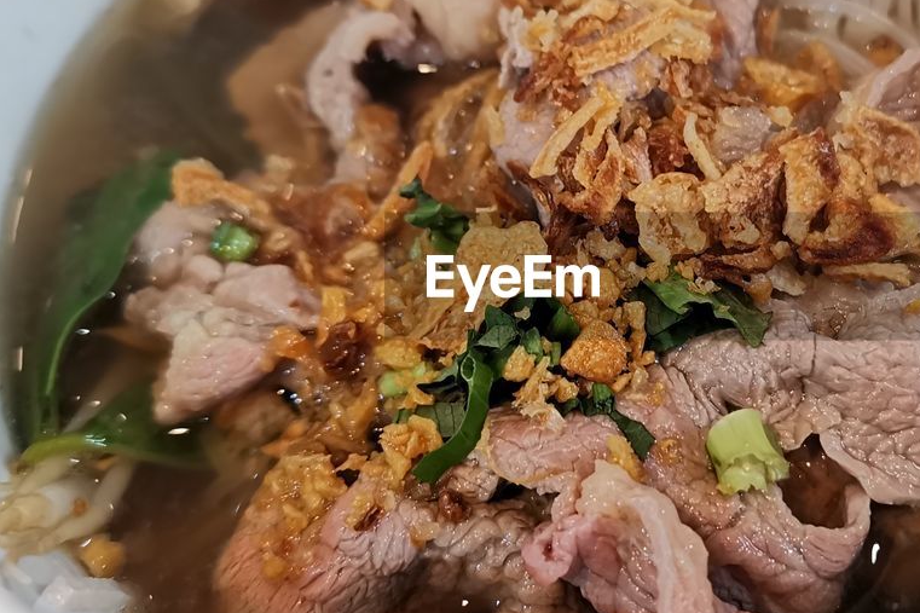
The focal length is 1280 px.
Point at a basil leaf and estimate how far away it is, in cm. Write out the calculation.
Location: (86, 277)
Edge pixels: (21, 432), (161, 150)
Apparent size = sqrt((161 - 21)^2 + (432 - 150)^2) = 315 px
True size: about 4.1 cm
Distance = focal length * true size / apparent size = 1280 * 4.1 / 315 = 16.7 cm
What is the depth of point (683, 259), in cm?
15.4
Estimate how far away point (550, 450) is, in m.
0.14
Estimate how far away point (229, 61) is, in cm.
18.9
